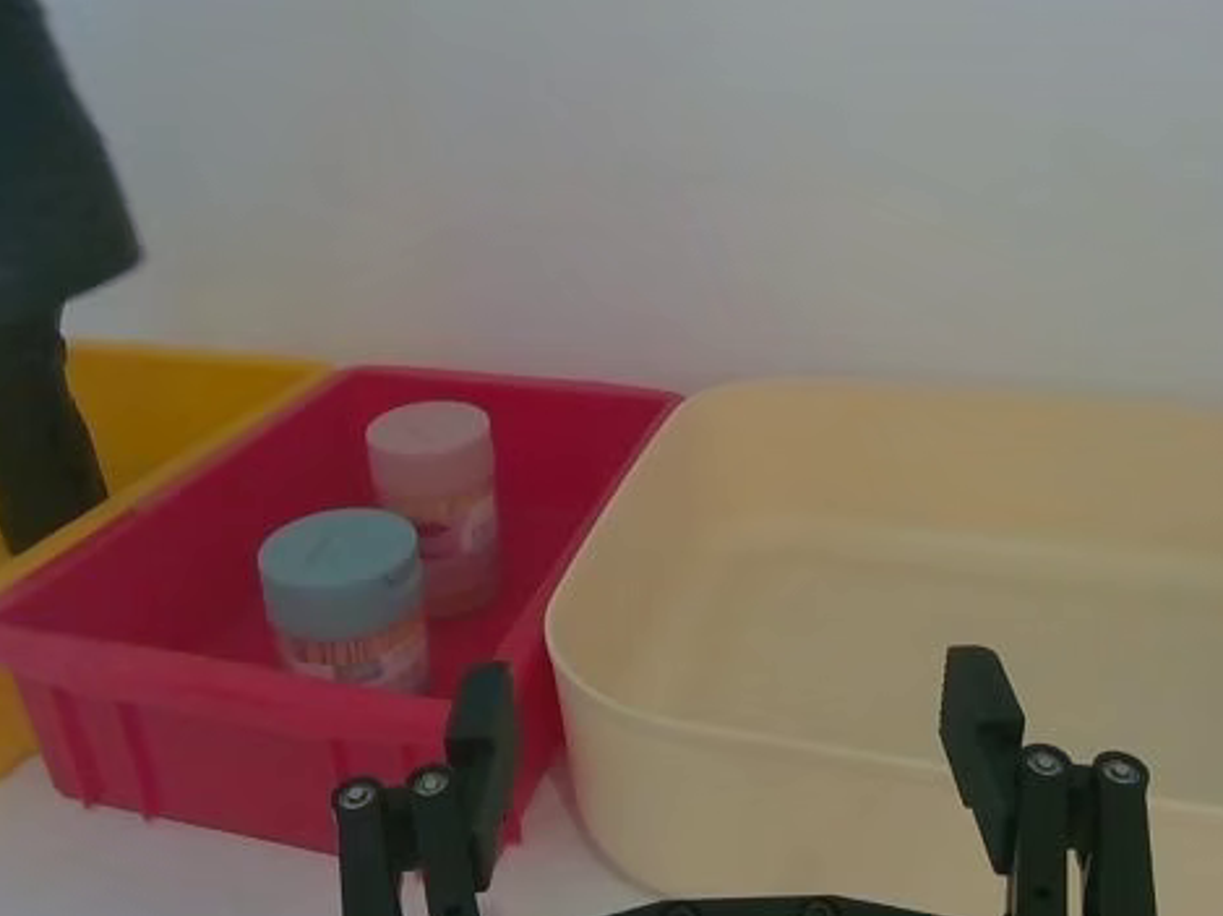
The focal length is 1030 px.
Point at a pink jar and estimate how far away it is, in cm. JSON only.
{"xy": [428, 447], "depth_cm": 40.1}
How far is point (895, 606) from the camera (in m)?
0.445
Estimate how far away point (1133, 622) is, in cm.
43.4
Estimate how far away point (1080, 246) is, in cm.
47.5
